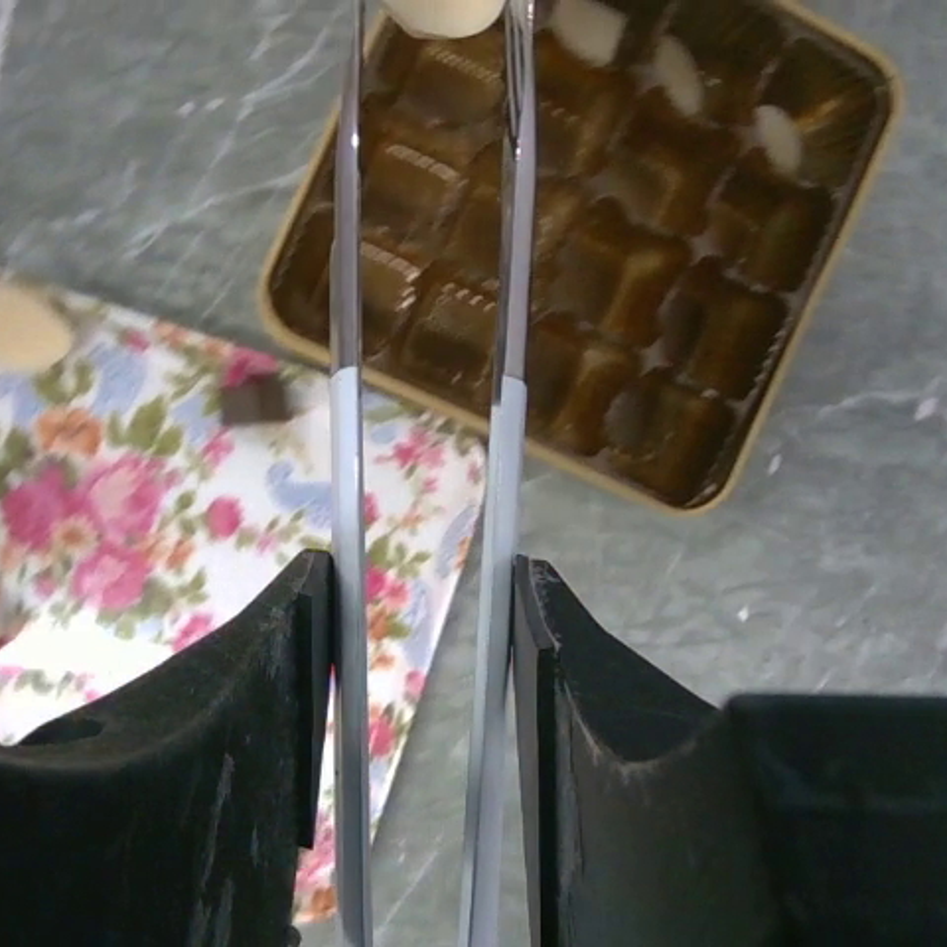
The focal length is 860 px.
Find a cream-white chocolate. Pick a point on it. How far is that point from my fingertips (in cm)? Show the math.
Where the fingertips would meet: pixel (432, 577), depth ≈ 14.9 cm
Cream-white chocolate: pixel (22, 334), depth ≈ 30.3 cm
Forward = object depth - fingertip depth = 30.3 - 14.9 = 15.4 cm
Right of the fingertips ≈ -15.2 cm
Down from the fingertips ≈ -6.7 cm
Distance = √(forward² + right² + down²) = √(15.4² + (-15.2)² + (-6.7)²) = 22.7 cm
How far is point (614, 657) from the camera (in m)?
0.10
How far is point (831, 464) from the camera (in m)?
0.38
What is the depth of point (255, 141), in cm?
33.0
